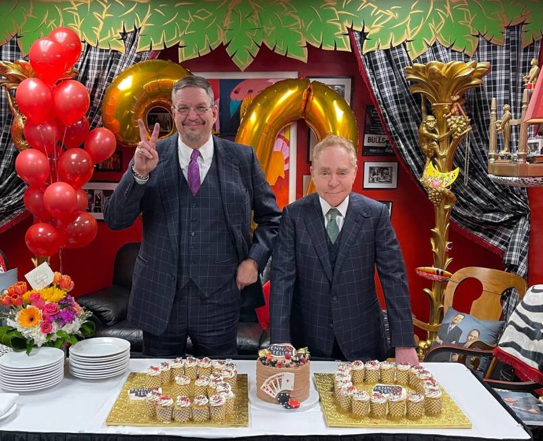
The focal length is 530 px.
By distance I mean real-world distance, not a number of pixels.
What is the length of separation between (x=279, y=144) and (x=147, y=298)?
7.40 ft

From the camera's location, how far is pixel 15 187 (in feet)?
13.2

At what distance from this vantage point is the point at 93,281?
439 centimetres

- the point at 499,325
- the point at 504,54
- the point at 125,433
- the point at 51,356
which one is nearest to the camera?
the point at 125,433

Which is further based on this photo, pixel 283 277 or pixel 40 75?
pixel 40 75

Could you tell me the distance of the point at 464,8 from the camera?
147 inches

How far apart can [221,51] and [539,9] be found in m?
2.30

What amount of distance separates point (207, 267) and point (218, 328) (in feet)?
0.85

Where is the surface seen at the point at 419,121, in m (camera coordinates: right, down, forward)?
(1.06, -0.71, 3.80)

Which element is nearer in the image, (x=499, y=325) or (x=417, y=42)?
(x=499, y=325)

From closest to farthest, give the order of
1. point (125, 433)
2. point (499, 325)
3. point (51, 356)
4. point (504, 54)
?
point (125, 433) → point (51, 356) → point (499, 325) → point (504, 54)

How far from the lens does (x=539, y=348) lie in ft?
7.58

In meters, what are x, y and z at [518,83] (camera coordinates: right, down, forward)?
(1.74, -0.97, 3.73)

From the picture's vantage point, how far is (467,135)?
365 centimetres

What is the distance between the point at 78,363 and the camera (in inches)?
71.5

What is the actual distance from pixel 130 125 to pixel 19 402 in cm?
244

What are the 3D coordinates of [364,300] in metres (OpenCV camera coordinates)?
(0.36, 0.31, 2.04)

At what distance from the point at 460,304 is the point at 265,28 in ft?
8.61

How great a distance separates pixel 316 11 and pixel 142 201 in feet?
7.58

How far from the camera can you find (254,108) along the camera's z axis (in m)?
3.79

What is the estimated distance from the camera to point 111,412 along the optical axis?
157cm

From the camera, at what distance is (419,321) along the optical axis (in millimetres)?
3689

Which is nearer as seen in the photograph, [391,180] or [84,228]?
[84,228]
